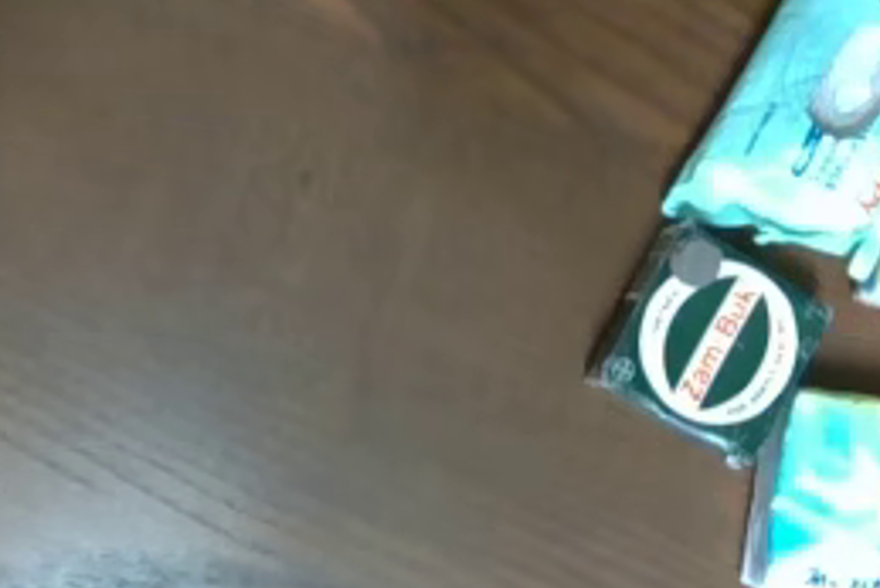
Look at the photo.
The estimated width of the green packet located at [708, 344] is 6.7 centimetres.
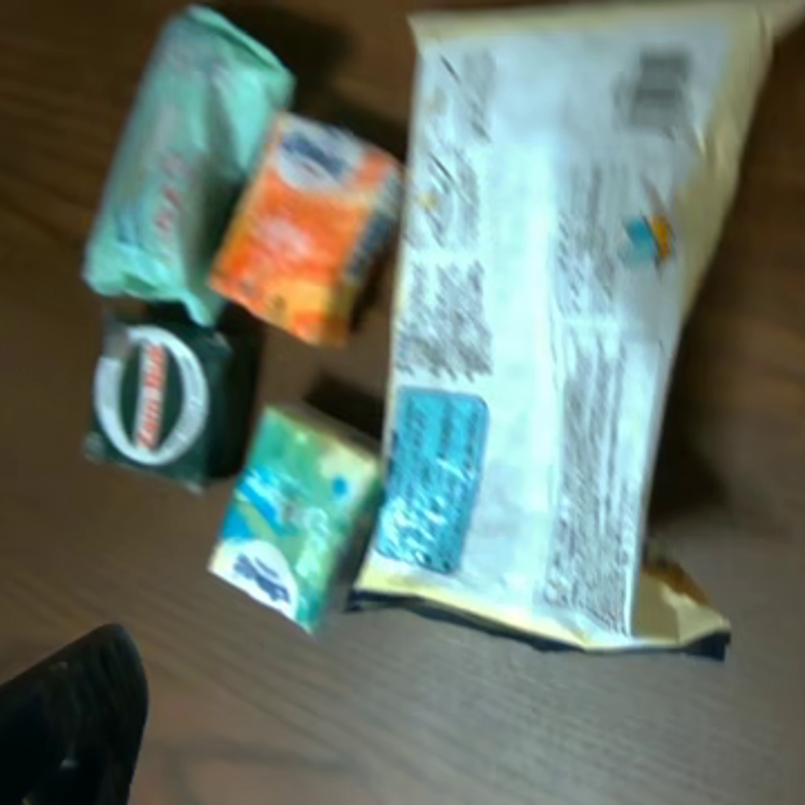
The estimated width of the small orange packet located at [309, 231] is 5.4 centimetres.
